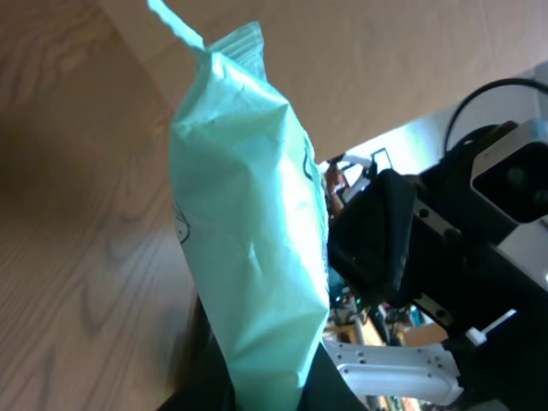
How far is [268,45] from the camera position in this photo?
77.5cm

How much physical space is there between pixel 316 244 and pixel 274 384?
0.082ft

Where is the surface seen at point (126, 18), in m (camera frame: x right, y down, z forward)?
(-0.297, -0.375, 0.728)

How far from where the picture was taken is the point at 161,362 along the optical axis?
47.9 centimetres

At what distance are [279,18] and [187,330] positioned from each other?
24.20 inches

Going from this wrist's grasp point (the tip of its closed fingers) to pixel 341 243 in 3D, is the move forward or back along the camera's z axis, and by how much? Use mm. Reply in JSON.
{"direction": "forward", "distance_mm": 111}

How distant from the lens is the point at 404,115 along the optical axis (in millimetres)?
865

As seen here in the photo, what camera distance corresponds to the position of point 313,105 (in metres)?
0.848

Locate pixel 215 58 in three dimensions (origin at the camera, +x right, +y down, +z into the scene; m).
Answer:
(-0.012, -0.029, 0.073)

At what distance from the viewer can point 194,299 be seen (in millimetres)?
616

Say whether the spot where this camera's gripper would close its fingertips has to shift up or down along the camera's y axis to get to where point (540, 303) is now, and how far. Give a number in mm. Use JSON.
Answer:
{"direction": "down", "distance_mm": 21}

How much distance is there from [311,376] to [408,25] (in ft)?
2.774

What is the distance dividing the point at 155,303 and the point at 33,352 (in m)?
0.200

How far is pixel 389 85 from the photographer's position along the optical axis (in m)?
0.828

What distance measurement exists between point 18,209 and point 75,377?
0.585 ft

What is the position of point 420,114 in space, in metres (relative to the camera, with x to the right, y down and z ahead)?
(0.336, -0.208, 0.865)

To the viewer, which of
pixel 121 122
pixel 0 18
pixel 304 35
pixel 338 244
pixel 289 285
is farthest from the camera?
pixel 304 35

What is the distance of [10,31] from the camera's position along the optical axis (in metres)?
0.451

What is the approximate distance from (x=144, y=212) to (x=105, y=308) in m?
0.188

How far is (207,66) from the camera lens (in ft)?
0.238

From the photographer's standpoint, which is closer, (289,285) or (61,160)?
(289,285)

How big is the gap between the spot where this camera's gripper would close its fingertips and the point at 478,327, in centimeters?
20.1

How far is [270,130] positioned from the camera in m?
0.069

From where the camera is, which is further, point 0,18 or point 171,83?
point 171,83

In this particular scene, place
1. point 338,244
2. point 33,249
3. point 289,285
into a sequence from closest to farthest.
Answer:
point 289,285, point 338,244, point 33,249

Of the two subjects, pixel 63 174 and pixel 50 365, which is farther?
pixel 63 174

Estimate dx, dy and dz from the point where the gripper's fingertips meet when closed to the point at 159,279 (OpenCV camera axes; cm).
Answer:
(-16.6, 7.6, 45.0)
